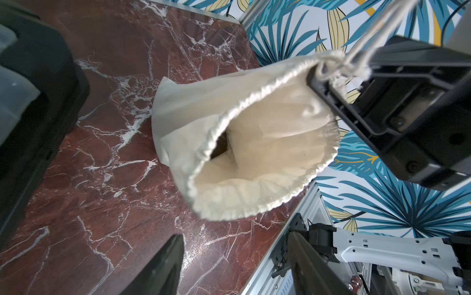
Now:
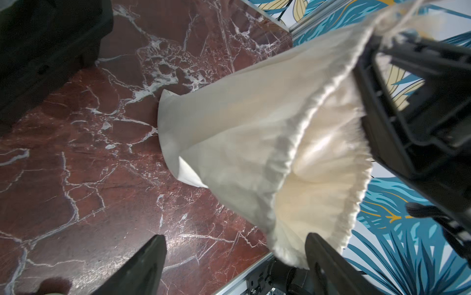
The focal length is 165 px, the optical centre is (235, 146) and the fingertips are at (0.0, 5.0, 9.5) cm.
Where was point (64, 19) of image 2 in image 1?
[55, 106]
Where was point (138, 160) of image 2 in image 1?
[146, 196]
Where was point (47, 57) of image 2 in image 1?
[49, 142]
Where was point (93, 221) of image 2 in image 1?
[126, 264]
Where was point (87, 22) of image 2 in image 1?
[69, 97]
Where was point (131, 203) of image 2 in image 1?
[154, 235]
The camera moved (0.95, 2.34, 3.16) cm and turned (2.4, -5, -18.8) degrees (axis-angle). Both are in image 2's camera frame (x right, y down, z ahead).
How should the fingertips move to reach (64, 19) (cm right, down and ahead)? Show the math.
Match in image 1: (55, 106)
Lens distortion: small, but non-square pixels can throw off triangulation
Estimated depth ≈ 14.5 cm
Right of the camera ≈ -15.1 cm
Down from the camera ≈ -10.5 cm
Offset = (right, down, depth) - fingertips = (-15.1, -10.5, 14.5) - (0.0, 5.0, 9.5) = (-15.1, -15.5, 5.0) cm
Would the fingertips close on that exact spot? no
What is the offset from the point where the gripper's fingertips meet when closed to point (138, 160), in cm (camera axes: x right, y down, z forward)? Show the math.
Match in image 1: (146, 196)
Lens distortion: small, but non-square pixels can throw off triangulation
Estimated depth ≈ 29.2 cm
Right of the camera ≈ -17.2 cm
Down from the camera ≈ 2.3 cm
Offset = (right, down, depth) - fingertips = (-17.2, 2.3, 29.2) - (0.0, 5.0, 9.5) = (-17.2, -2.7, 19.7) cm
Would the fingertips close on that exact spot? no
